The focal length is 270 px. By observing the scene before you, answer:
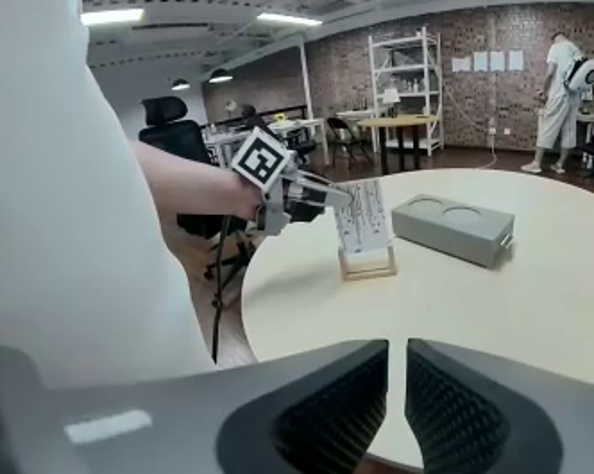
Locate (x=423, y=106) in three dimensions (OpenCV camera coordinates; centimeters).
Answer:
(189.5, -210.6, 366.0)

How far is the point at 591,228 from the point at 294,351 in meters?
0.694

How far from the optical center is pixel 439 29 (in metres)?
3.065

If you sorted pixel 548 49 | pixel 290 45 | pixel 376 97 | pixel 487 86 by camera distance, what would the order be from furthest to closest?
1. pixel 290 45
2. pixel 376 97
3. pixel 487 86
4. pixel 548 49

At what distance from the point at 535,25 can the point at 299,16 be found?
3589 millimetres

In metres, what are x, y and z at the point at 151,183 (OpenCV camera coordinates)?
(-0.215, -0.072, 0.399)

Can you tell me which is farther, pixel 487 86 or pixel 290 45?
pixel 290 45

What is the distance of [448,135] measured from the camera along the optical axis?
374.7cm

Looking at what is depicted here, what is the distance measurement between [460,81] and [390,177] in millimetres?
3712

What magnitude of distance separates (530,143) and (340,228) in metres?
4.151

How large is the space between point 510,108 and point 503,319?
4133mm

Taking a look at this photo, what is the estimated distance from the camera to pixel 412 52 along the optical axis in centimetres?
347.2

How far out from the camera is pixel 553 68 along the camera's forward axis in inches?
64.56

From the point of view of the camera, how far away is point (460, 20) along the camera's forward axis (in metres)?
2.743

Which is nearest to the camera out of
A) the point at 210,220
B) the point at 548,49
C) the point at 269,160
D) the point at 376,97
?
the point at 269,160

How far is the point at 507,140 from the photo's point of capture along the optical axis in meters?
3.007

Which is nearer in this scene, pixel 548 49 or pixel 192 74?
pixel 548 49

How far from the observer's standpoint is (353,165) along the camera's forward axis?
12.751ft

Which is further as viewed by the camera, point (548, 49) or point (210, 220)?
point (548, 49)

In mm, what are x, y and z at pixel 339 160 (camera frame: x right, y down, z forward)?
(645, -1259, 4323)

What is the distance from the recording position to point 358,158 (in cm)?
425.0

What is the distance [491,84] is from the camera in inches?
111.87

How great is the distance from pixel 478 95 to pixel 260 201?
14.052 ft
